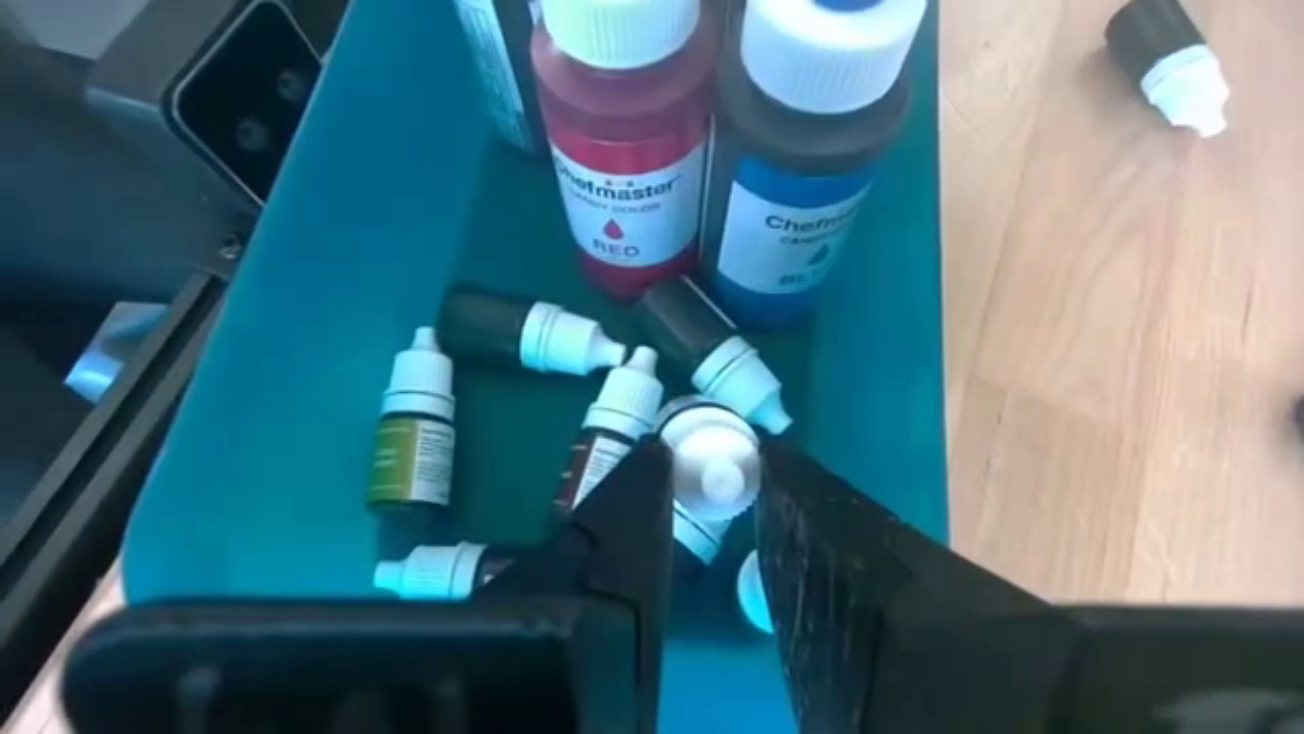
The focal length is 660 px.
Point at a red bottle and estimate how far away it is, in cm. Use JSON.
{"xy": [622, 51], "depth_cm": 11.1}
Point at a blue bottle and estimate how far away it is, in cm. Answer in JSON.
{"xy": [811, 98], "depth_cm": 10.9}
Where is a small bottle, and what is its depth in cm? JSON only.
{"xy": [500, 329], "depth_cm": 17.4}
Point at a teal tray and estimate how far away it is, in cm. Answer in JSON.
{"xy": [410, 211], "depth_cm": 16.7}
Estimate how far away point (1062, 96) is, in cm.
21.5
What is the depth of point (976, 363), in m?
0.18
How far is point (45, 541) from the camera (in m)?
0.17
